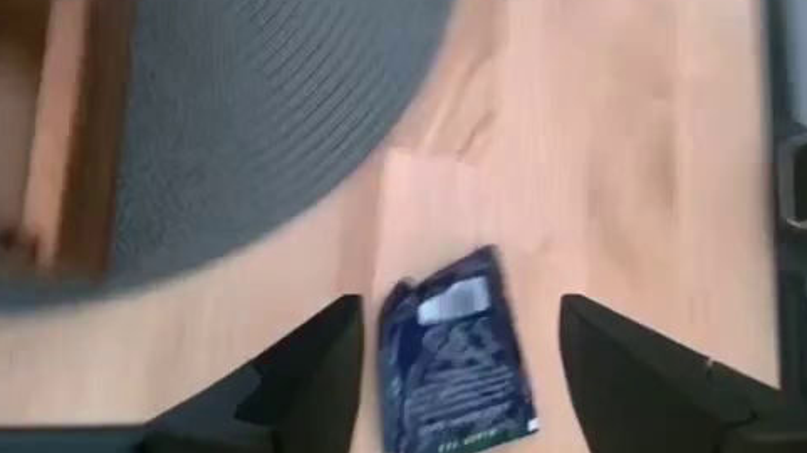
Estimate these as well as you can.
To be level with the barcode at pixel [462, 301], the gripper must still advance 8 centimetres.
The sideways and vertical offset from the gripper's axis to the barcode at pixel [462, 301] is 1 centimetre right and 4 centimetres down.
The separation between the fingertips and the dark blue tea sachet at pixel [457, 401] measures 10 centimetres.
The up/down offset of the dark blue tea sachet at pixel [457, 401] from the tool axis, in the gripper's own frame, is 7 centimetres down.
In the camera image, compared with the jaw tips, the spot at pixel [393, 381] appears lower.
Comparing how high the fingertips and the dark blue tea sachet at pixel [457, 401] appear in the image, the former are higher.
